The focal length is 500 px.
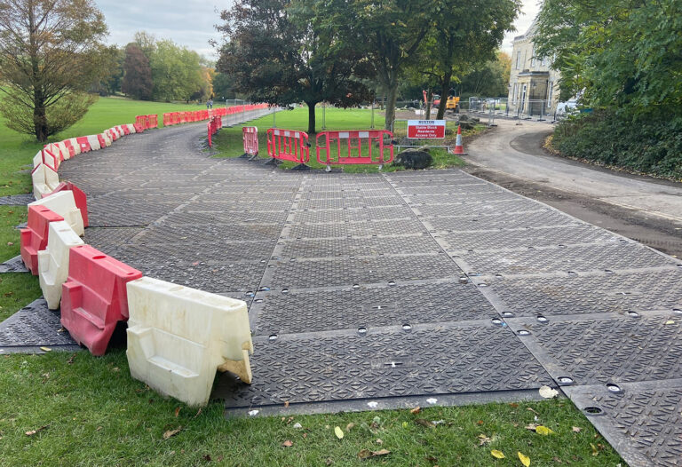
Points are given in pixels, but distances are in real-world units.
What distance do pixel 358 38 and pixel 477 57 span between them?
861 cm

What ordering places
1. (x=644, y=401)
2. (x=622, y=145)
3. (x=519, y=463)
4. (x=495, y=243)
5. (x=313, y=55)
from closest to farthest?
(x=519, y=463) → (x=644, y=401) → (x=495, y=243) → (x=622, y=145) → (x=313, y=55)

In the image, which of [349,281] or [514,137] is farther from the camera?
[514,137]

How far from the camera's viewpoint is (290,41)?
2609cm

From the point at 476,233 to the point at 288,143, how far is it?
1153 centimetres

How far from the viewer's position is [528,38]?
5953 centimetres

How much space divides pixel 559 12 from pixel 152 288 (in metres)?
24.4

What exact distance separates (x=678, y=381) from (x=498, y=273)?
250cm

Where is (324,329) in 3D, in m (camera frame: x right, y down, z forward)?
(-0.15, 0.89, 4.58)

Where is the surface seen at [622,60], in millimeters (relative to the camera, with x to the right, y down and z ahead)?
(8226, -5055, 14570)

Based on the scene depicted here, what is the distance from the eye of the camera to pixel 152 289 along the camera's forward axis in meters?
3.62

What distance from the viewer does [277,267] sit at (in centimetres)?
636

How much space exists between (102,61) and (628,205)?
23009 millimetres

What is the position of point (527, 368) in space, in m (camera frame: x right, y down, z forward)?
(1.43, 1.04, 3.81)

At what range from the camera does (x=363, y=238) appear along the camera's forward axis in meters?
7.72

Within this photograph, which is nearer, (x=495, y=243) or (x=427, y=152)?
(x=495, y=243)

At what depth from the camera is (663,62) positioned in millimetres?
13859

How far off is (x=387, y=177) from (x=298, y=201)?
4143 mm

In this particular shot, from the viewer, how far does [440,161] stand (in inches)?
650

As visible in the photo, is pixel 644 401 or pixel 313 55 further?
pixel 313 55

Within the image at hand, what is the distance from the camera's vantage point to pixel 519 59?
205 feet

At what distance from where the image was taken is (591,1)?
16328 mm

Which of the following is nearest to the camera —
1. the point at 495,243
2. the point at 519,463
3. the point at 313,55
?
the point at 519,463
